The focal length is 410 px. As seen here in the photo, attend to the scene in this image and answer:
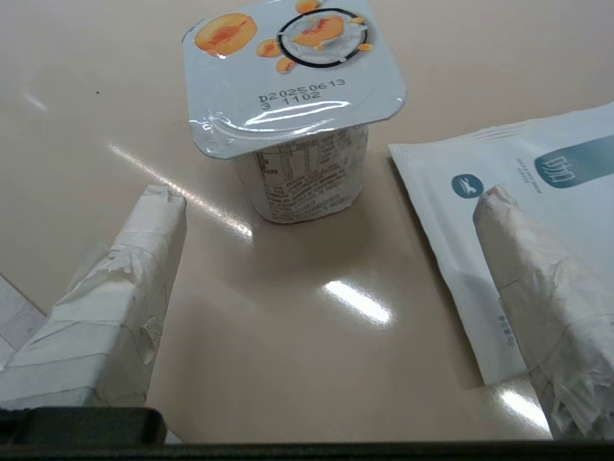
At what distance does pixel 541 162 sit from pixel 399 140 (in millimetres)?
59

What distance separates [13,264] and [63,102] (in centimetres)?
9.5

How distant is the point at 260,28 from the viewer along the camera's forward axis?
141 mm

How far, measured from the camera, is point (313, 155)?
0.14 metres

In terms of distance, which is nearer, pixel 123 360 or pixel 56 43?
pixel 123 360

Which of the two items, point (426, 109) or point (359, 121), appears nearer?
point (359, 121)

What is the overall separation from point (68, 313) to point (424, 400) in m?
0.11

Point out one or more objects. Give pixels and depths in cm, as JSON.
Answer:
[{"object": "flat white packet", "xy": [609, 211], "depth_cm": 15.9}, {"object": "cup", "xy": [295, 109], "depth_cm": 12.3}]

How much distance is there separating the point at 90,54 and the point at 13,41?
0.06 metres

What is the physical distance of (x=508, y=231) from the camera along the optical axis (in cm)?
9.9

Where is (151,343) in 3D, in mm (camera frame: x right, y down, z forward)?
(-34, 25, 90)

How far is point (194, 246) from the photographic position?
172 mm

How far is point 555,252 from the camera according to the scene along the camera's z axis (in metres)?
0.09

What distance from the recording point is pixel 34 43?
24.6cm

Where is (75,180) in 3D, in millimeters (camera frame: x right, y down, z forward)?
(-109, -24, 193)

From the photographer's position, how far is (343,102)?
0.12 metres

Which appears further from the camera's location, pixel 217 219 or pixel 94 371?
pixel 217 219

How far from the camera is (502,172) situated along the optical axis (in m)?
0.17
